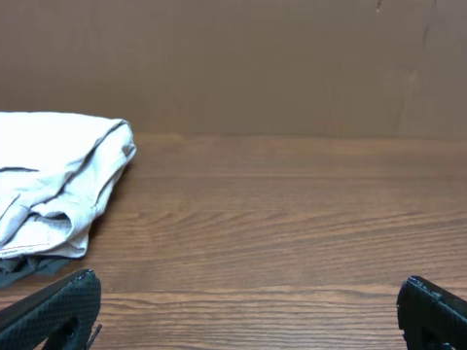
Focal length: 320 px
Operator: fingertips to the fabric @ 33,164, forward component along the gripper's axis only, in cm? Digits only.
Robot: 25.0
Operator: How big is the sideways gap from the hand to the fabric @ 33,164, and which way, in cm? Digits only. Count right as positive.
Robot: -24.5
